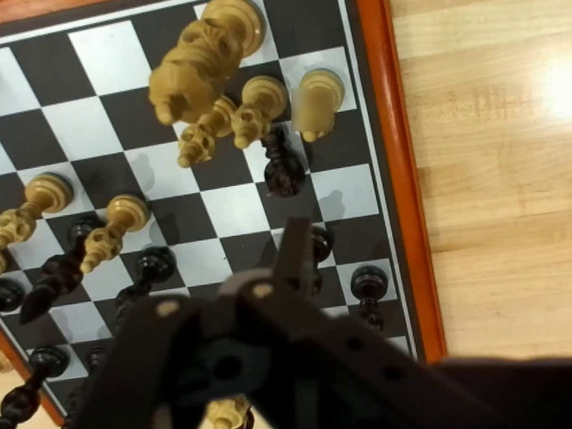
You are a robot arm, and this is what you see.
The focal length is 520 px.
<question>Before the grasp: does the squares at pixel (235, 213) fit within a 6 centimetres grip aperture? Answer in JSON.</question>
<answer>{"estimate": true}</answer>
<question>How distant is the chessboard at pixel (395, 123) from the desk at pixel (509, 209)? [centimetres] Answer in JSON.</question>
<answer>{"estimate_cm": 11.6}</answer>
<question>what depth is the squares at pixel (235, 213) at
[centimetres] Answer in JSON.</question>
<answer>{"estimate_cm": 36.9}</answer>
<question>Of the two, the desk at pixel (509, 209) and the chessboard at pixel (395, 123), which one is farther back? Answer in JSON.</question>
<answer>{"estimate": "desk"}</answer>
